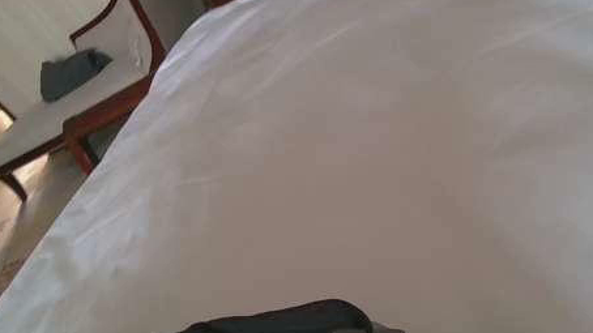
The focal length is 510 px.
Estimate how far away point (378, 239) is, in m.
0.386
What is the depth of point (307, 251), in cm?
41.7
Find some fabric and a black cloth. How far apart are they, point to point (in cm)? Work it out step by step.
Fabric: at (482, 128), depth ≈ 41.5 cm
Black cloth: at (62, 76), depth ≈ 326.5 cm
Offset in the image plane ≈ 209.3 cm
Depth offset = 326.5 - 41.5 = 285.0 cm
Distance = sqrt(offset in the image plane^2 + depth offset^2) = sqrt(209.3^2 + 285.0^2) = 353.6 cm
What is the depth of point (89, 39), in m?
3.362
